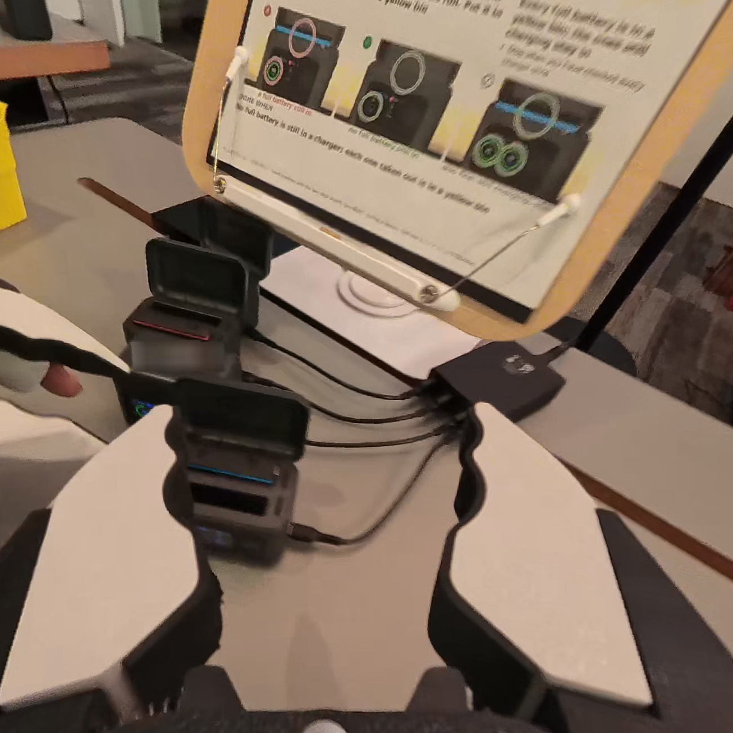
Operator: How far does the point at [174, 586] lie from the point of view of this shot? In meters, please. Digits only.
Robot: 0.065
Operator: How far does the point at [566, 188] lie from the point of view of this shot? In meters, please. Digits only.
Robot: 0.289
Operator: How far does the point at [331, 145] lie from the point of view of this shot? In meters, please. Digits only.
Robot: 0.343
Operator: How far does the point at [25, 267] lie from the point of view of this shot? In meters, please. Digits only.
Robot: 0.416
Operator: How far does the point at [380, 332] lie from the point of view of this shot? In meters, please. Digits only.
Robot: 0.442
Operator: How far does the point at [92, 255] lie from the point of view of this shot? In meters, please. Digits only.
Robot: 0.451
